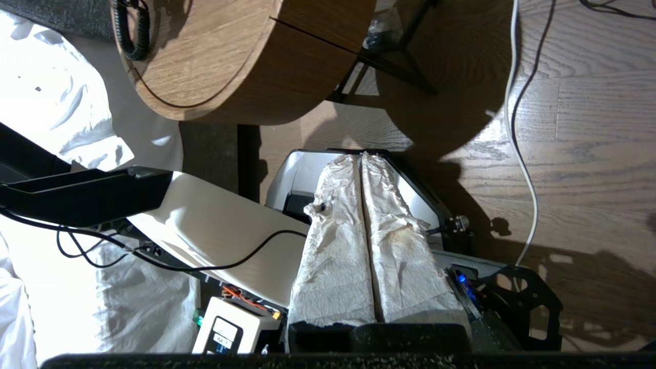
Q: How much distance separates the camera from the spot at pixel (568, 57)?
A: Roughly 65.3 centimetres.
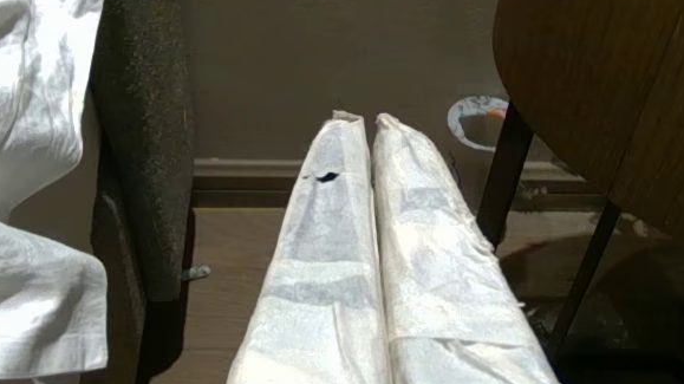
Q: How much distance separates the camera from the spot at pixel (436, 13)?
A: Roughly 85.2 centimetres.
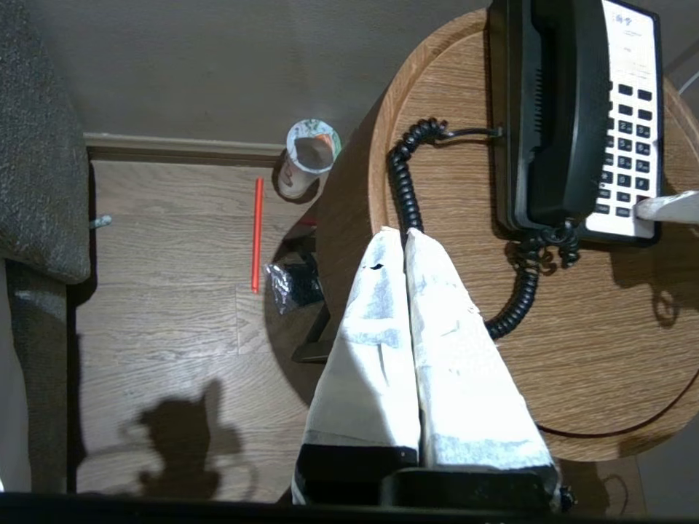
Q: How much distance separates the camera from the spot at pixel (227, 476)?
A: Roughly 81.9 centimetres.
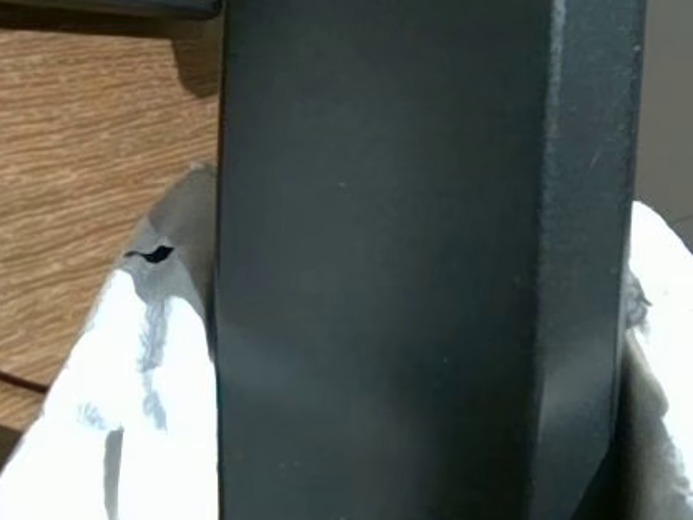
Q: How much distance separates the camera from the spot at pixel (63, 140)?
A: Roughly 41.5 centimetres.
